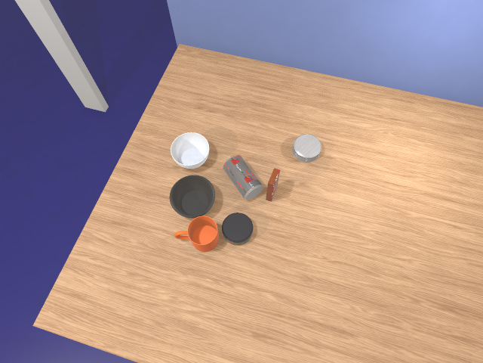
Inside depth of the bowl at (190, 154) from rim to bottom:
2 in
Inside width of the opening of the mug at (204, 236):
3 in
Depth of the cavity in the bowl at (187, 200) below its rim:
2 in
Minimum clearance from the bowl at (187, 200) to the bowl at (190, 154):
1 in
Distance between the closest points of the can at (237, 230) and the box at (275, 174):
3 in
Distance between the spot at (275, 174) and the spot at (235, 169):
5 in
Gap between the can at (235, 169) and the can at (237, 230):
2 in
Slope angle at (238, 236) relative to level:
1 degree
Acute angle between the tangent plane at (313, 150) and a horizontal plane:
1 degree
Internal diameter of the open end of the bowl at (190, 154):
4 in
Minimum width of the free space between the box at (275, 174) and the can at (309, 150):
5 in
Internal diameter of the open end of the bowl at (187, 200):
5 in
